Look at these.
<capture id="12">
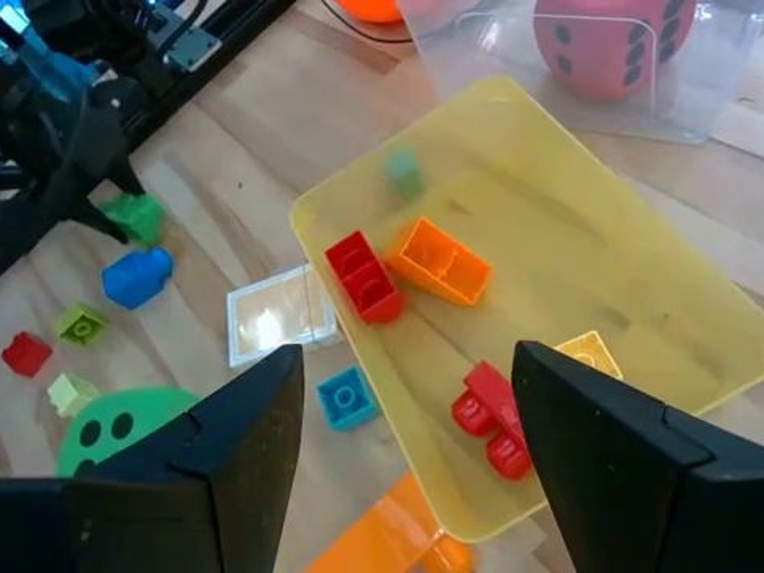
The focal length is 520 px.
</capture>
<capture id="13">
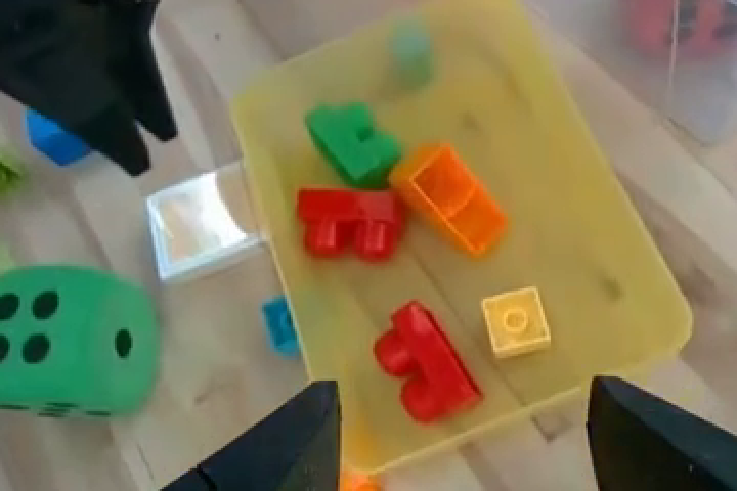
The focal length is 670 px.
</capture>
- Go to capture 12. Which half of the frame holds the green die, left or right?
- Left
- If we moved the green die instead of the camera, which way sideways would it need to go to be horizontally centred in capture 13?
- Right
